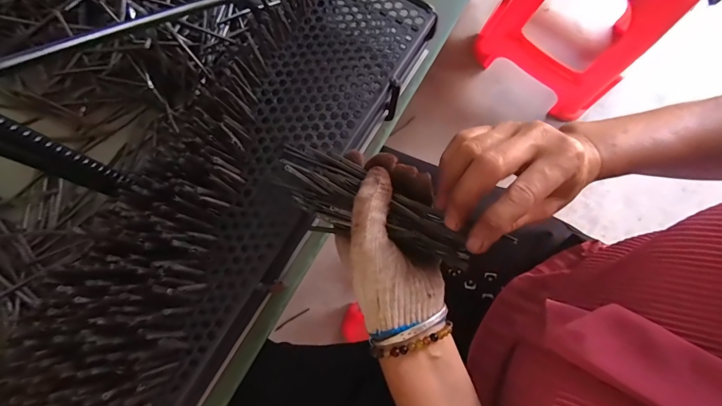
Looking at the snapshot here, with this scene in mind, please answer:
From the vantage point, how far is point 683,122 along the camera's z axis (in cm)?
28.4

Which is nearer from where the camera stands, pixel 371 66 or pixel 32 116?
pixel 371 66

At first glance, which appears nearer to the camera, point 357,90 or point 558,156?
point 558,156

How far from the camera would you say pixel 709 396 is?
0.587 feet

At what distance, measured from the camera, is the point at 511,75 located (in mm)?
1055

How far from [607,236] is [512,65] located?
0.565 meters

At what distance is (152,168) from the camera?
0.287 m

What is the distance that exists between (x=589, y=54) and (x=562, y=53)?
80 millimetres

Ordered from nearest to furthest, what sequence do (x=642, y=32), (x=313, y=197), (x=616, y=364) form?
(x=616, y=364) → (x=313, y=197) → (x=642, y=32)

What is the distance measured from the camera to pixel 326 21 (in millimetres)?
356

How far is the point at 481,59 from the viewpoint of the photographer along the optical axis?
1141 millimetres

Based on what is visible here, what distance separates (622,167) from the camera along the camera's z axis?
276mm

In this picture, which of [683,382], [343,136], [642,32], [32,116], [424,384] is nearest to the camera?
[683,382]

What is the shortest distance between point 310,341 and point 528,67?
3.151ft

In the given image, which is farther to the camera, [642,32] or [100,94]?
[642,32]

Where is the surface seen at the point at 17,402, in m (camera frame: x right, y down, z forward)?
(-0.232, 0.135, 0.243)

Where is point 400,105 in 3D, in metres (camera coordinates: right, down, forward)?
(0.047, -0.116, 0.426)

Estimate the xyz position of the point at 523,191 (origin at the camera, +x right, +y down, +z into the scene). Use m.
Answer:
(0.095, -0.007, 0.213)

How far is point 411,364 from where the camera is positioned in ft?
0.845

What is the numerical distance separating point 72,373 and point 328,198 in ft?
0.698

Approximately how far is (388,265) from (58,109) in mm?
427

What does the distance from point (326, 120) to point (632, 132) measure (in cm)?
24.7

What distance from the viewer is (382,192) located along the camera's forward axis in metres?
0.256
